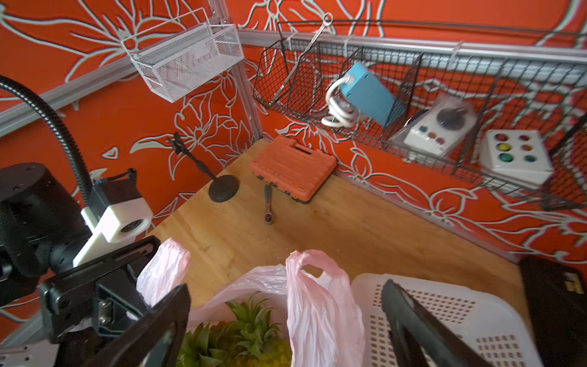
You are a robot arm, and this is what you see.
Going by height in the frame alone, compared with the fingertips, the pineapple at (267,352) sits lower.
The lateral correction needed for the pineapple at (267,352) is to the left.
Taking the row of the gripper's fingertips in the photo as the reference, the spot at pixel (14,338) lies below it.
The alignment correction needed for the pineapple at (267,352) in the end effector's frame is 4 centimeters left and 32 centimeters down.
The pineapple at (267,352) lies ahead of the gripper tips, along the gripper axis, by 13 centimeters.
